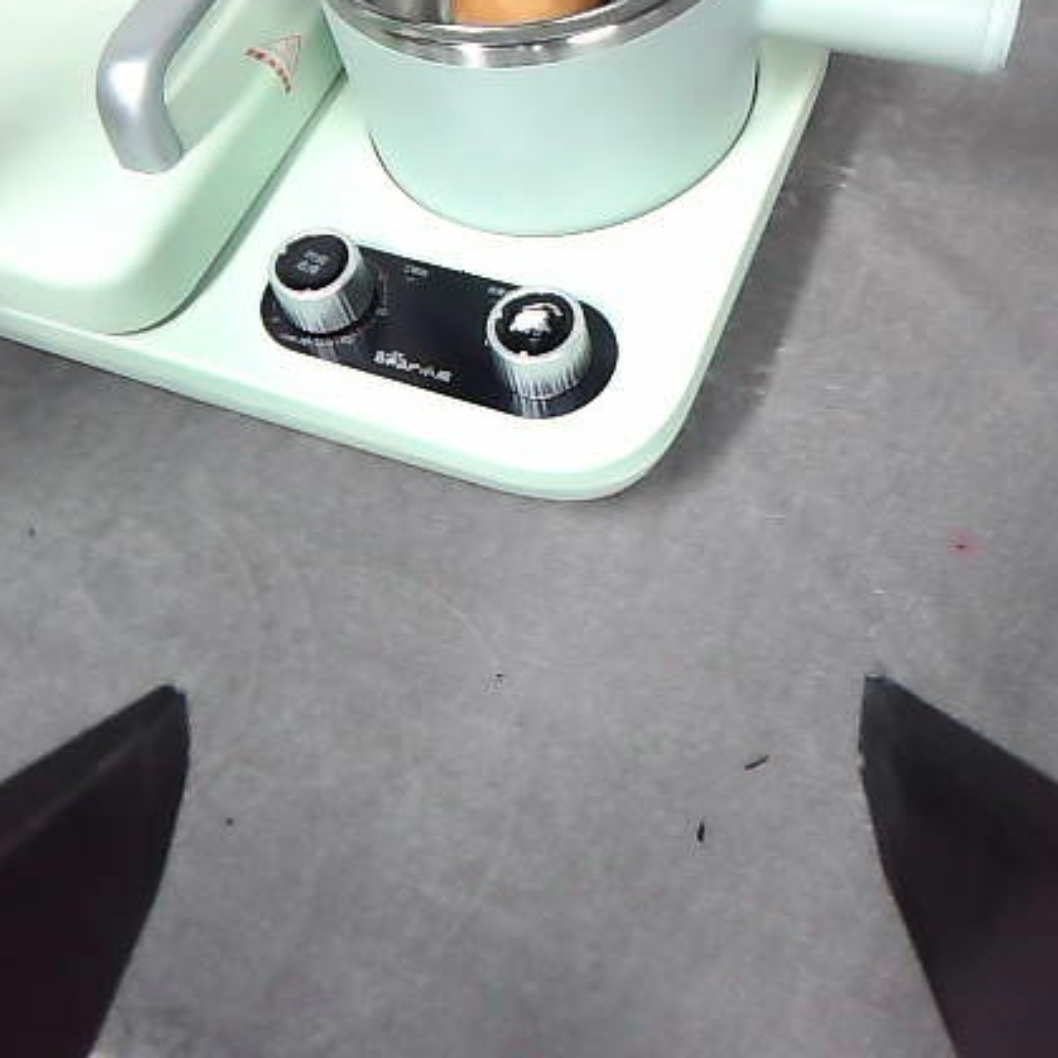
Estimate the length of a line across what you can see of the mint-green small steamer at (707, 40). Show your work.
Real span ≈ 21.6 cm
Endpoints: (334, 40), (1011, 40)
Span in pixels = 1011 - 334 = 677 px
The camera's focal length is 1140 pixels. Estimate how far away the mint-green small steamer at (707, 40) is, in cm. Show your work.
Distance from the camera = focal length * real span / span in pixels = 1140 * 21.6 / 677 = 36.4 cm
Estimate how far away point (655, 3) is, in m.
0.34
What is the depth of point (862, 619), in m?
0.38
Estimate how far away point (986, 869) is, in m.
0.09
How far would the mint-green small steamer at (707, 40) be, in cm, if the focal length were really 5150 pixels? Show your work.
Distance from the camera = focal length * real span / span in pixels = 5150 * 21.6 / 677 = 164.3 cm
